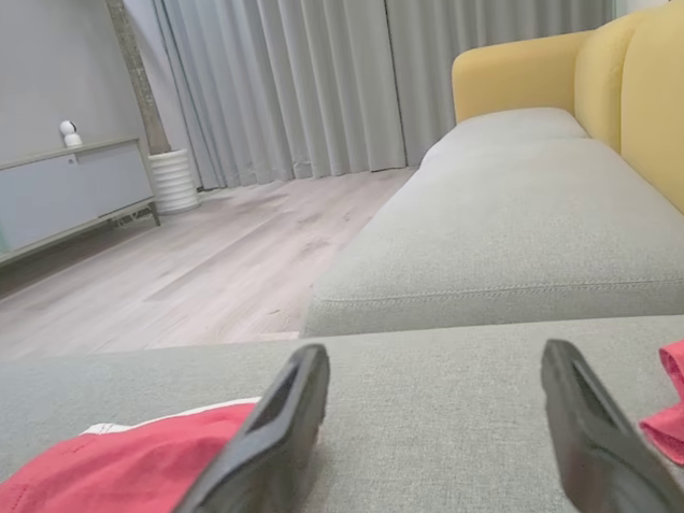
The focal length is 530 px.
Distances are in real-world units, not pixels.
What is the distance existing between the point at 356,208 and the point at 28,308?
151.7 cm

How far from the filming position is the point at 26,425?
0.436m

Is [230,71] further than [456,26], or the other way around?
[230,71]

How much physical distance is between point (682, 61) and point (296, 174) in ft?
11.637

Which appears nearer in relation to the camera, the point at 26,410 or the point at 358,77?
the point at 26,410

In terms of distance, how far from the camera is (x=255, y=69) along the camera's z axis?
13.495 ft

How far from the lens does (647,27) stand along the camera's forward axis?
119.0 cm

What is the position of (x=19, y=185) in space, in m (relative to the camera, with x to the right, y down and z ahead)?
(-1.359, -0.292, 2.517)

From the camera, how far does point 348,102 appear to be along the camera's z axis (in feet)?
13.068

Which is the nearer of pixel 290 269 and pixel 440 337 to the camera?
pixel 440 337

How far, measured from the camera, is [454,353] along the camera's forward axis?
40.0 cm

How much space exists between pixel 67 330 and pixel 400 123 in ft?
8.988

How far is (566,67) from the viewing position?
8.580 ft

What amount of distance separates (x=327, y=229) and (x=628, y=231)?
191.4 cm

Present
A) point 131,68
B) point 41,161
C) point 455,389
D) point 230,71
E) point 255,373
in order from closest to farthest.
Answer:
point 455,389, point 255,373, point 41,161, point 131,68, point 230,71

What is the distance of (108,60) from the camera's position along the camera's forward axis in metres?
3.659

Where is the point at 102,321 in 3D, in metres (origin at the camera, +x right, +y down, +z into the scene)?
(-0.782, 0.220, 1.873)

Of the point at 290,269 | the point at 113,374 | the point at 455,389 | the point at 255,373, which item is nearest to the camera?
the point at 455,389

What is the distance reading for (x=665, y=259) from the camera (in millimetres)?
590

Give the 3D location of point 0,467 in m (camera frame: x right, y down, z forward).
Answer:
(-0.230, 0.143, 0.378)

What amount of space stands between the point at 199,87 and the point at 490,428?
4.358m

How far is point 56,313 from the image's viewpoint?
2052 millimetres

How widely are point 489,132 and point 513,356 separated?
1740 mm
